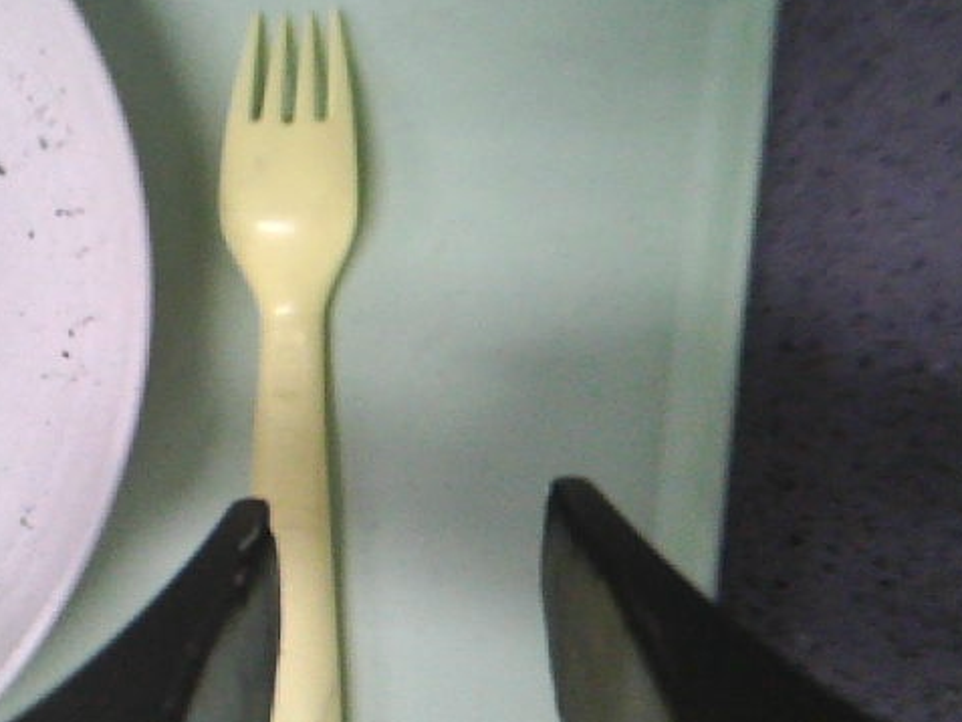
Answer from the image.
- if the hand moves 60 mm straight ahead, does it still fall short of the fork
(A) Yes
(B) No
- A
- Please say if the fork is on the left or right of the tool.
(A) right
(B) left
- B
